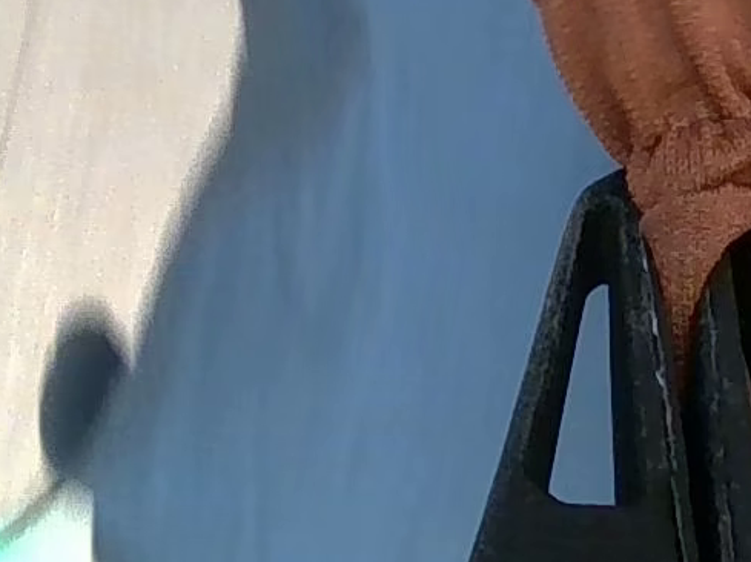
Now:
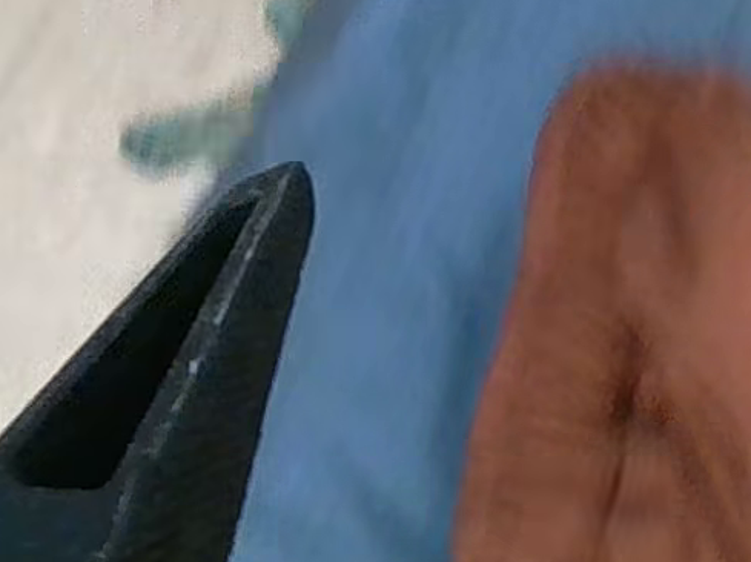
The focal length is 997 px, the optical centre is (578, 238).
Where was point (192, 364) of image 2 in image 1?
on the gripper
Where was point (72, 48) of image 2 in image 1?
out of view
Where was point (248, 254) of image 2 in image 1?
on the gripper
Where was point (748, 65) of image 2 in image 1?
out of view
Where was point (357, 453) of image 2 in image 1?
out of view
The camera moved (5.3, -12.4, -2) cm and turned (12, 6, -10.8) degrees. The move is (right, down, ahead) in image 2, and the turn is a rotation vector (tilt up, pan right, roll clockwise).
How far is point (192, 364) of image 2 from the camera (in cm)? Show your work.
Same point in image 1: it moves with the camera, so can't triangulate
Estimated depth ≈ 9.0 cm
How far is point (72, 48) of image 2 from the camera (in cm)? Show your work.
Same point in image 1: out of view, so can't triangulate
Estimated depth ≈ 86.8 cm
